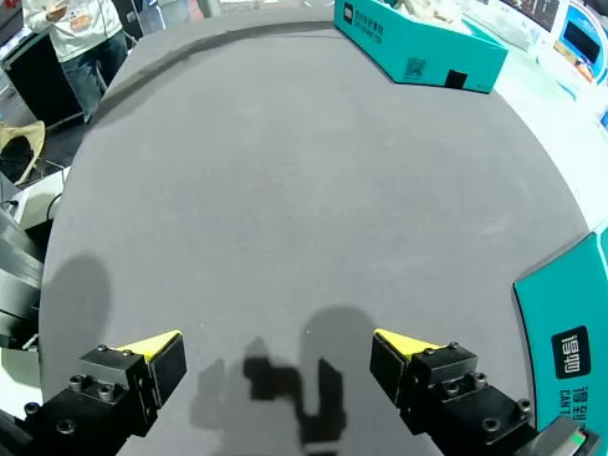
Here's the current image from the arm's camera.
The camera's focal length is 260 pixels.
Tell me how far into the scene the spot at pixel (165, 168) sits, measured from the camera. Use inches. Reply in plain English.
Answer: Measured from the camera, the spot at pixel (165, 168) is 12.5 inches away.
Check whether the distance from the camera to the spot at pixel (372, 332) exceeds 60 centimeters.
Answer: no
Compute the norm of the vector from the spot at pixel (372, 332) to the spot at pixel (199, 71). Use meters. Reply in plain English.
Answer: The spot at pixel (199, 71) lies at a distance from the spot at pixel (372, 332) of about 0.555 meters.
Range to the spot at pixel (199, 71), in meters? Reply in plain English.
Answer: Along the camera's viewing axis, the spot at pixel (199, 71) is 0.450 meters out.
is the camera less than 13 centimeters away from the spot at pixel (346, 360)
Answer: no
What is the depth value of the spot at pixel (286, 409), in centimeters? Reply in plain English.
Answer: The spot at pixel (286, 409) appears at a camera distance of 19.1 centimeters.
